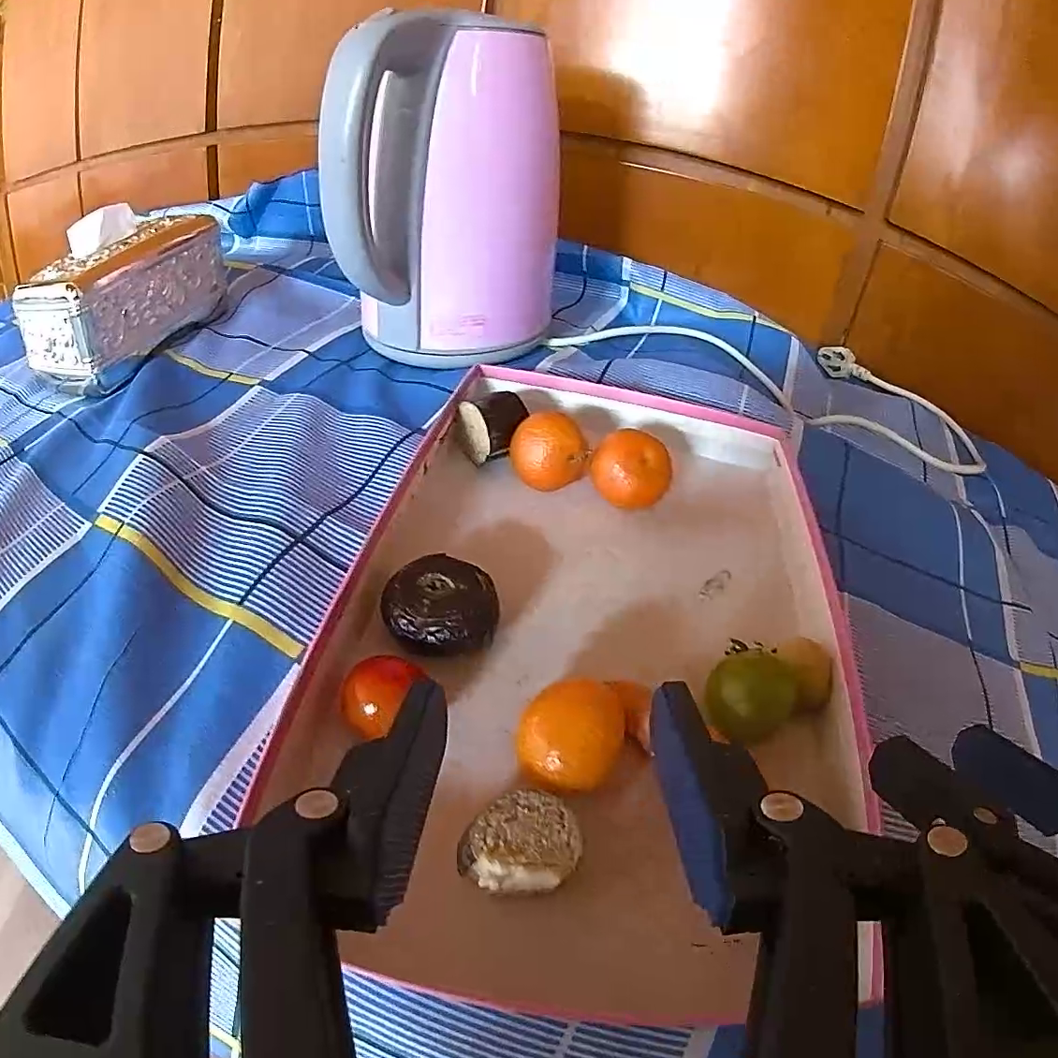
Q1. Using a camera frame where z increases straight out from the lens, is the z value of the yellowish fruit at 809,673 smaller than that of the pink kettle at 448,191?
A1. yes

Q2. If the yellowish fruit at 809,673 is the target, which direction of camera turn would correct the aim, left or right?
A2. right

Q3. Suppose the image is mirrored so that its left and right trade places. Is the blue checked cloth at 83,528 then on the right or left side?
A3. right

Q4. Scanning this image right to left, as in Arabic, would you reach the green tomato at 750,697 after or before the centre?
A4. before

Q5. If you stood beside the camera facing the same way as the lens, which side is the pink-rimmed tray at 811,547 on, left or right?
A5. right

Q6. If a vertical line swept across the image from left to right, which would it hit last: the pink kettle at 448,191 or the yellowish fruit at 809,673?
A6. the yellowish fruit

